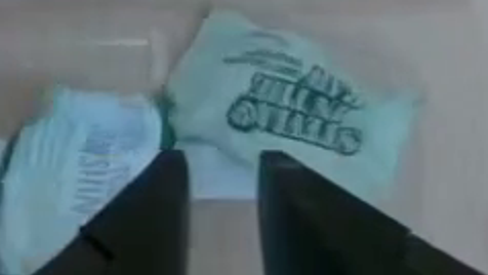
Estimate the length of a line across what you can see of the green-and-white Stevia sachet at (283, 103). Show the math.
Actual span ≈ 5.6 cm
Endpoints: (176, 65), (402, 147)
Apparent span = √((402 − 176)² + (147 − 65)²) = 240 px
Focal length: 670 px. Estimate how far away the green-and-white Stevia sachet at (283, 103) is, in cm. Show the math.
Depth = focal length × actual span / apparent span = 670 × 5.6 / 240 = 15.6 cm
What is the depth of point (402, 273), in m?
0.065
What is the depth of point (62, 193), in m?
0.127
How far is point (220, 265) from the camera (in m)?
0.146
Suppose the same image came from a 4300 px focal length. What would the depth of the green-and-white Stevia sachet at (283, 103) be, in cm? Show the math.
Depth = focal length × actual span / apparent span = 4300 × 5.6 / 240 = 100.3 cm
